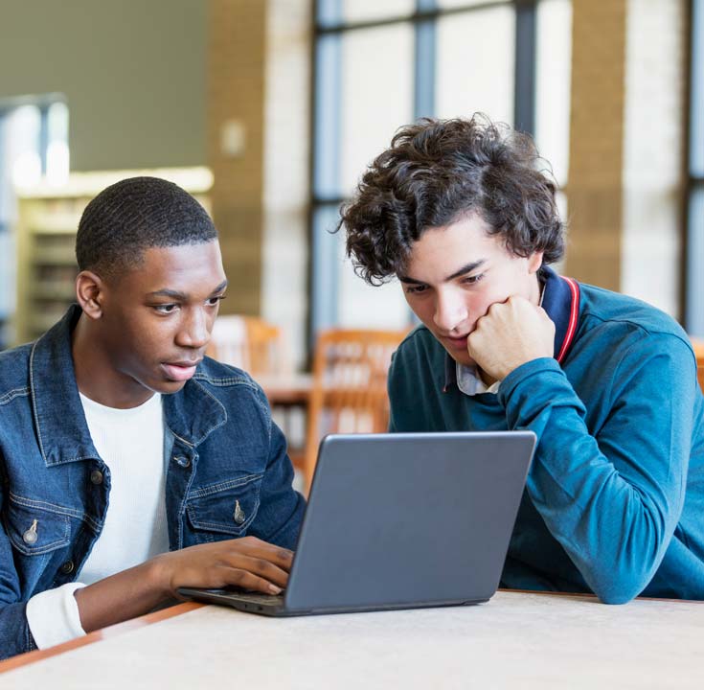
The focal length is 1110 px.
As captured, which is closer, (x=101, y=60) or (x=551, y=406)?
(x=551, y=406)

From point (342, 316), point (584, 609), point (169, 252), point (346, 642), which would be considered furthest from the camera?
point (342, 316)

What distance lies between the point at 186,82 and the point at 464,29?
2.25 metres

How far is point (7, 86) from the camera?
27.7ft

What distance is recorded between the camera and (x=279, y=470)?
1.68 metres

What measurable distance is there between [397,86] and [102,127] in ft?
8.52

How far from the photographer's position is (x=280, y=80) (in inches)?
253

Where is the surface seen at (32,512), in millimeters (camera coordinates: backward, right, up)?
(-1404, -405, -212)

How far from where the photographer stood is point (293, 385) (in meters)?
4.50

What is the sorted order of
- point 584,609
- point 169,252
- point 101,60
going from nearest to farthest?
point 584,609
point 169,252
point 101,60

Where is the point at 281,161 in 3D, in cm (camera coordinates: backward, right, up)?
(-645, -41, 107)

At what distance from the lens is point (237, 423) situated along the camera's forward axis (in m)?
1.63

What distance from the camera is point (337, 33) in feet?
21.0

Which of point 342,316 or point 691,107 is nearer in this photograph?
point 691,107

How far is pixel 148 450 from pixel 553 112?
14.3 ft

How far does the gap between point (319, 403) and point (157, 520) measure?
2.74 metres

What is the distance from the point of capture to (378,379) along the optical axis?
418 centimetres

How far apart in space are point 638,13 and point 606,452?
3.93 metres

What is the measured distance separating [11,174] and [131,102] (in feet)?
7.28

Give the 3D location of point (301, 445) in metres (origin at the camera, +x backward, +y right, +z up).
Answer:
(-5.97, -0.27, -0.54)

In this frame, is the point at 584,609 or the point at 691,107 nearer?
the point at 584,609

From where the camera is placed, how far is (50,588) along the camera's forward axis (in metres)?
1.46

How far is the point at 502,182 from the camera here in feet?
4.95
